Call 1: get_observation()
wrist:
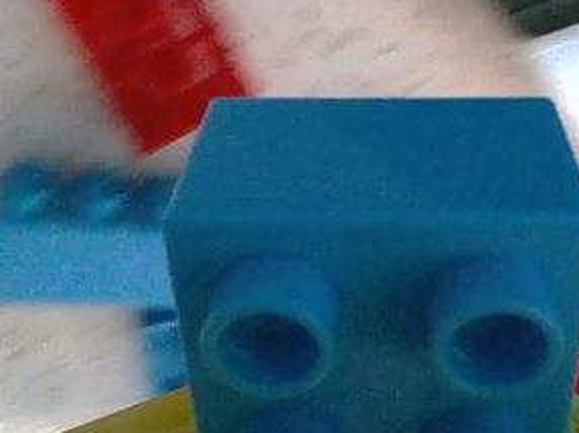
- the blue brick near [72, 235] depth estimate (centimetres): 17.8
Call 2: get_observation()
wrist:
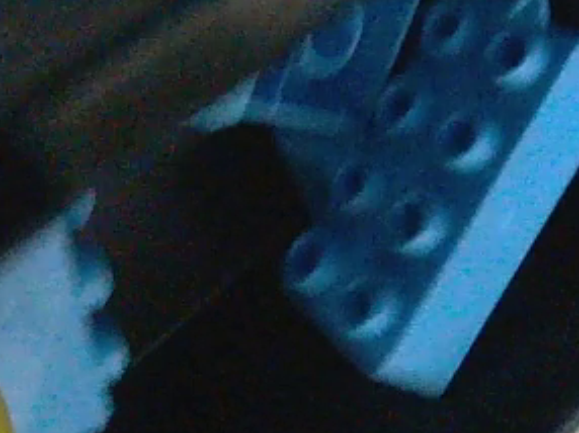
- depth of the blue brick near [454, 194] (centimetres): 12.8
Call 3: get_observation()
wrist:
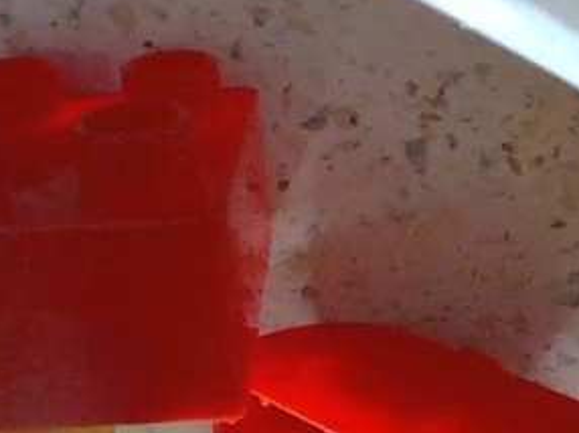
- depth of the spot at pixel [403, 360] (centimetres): 9.3
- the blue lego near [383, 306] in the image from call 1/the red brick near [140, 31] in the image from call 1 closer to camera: blue lego
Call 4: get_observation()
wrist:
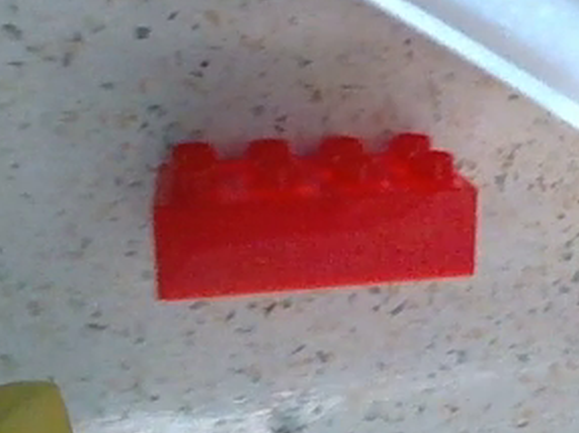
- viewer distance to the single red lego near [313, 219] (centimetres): 15.4
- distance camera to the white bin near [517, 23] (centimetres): 13.4
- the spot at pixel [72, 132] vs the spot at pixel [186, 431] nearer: spot at pixel [72, 132]
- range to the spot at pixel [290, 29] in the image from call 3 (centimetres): 8.3
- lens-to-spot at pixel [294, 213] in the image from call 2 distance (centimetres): 18.0
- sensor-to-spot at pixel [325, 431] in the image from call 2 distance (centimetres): 15.1
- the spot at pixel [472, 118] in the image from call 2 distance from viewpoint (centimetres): 12.6
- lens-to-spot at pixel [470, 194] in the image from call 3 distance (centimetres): 9.1
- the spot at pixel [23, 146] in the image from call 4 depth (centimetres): 17.3
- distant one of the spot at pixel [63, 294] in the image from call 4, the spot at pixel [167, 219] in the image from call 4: spot at pixel [63, 294] in the image from call 4
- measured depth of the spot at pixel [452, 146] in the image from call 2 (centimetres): 12.8
